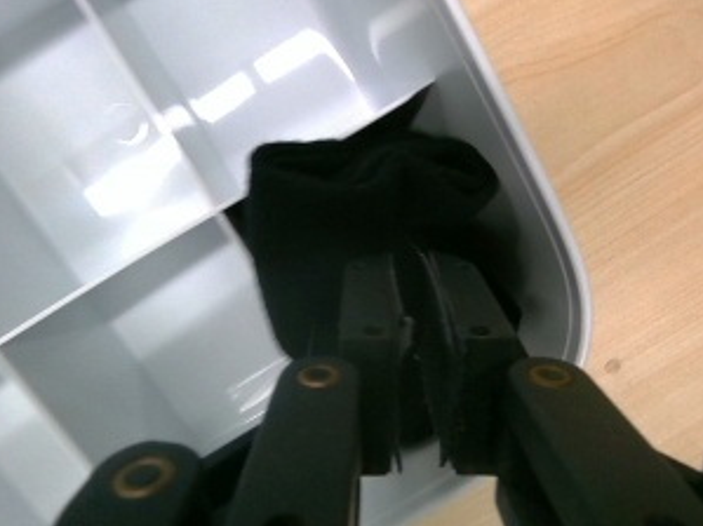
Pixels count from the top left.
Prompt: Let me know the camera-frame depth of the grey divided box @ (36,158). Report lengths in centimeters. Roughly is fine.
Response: about 16 centimeters

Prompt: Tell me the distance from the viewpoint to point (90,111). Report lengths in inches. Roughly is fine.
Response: about 6 inches

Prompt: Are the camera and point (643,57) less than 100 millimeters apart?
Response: nope

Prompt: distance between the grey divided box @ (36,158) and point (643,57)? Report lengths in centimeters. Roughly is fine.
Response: about 21 centimeters

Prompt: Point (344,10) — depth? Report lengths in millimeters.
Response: about 154 millimeters

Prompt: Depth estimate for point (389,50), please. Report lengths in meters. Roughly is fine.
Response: about 0.14 meters

